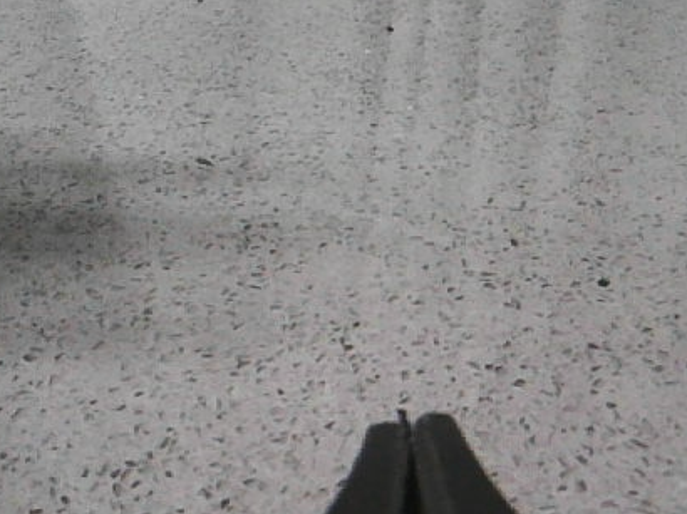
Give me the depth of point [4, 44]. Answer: 34.6 cm
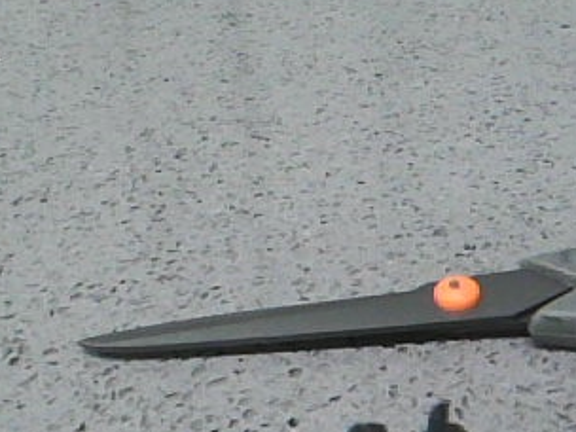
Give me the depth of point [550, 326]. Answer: 18.8 cm
